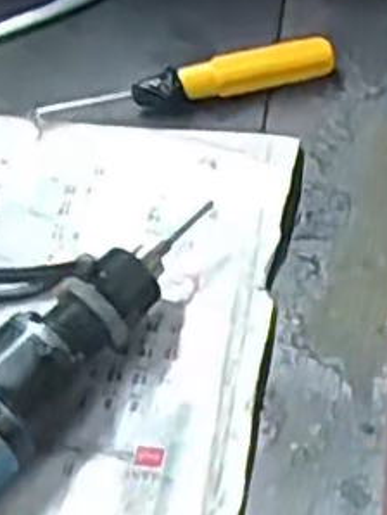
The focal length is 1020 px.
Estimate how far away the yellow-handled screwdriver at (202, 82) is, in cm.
41.9
